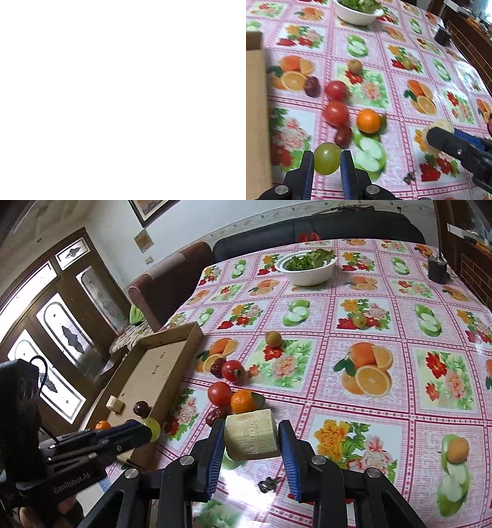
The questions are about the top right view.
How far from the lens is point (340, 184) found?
0.179 metres

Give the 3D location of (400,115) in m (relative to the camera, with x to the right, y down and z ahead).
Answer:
(0.053, 0.025, 0.289)

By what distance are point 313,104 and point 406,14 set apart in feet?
1.819

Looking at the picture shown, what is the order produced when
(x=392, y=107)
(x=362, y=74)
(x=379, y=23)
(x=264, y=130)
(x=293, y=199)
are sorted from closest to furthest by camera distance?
(x=293, y=199) → (x=264, y=130) → (x=392, y=107) → (x=362, y=74) → (x=379, y=23)

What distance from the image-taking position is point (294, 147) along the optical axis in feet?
0.615

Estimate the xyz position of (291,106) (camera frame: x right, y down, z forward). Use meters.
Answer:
(-0.104, 0.009, 0.223)

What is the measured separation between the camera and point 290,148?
0.606 ft

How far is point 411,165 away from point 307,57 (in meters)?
0.251

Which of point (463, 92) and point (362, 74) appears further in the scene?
point (463, 92)

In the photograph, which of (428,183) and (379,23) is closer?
(428,183)

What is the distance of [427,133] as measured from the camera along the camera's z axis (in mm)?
166

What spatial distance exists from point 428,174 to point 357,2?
447 mm

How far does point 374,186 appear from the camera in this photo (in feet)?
0.265

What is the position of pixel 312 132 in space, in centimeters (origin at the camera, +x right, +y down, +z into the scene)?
(-7.1, 4.1, 21.0)

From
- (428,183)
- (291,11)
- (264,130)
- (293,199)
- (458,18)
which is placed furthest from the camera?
(458,18)

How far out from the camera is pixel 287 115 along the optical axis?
0.695 ft

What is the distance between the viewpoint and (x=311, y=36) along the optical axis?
34.9 centimetres

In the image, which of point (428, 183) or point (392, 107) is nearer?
point (428, 183)

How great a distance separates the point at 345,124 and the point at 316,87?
71mm

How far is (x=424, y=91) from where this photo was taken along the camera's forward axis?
0.360m

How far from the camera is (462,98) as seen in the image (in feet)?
1.340

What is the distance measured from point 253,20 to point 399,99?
0.374 meters

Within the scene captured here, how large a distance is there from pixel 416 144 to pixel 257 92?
248mm
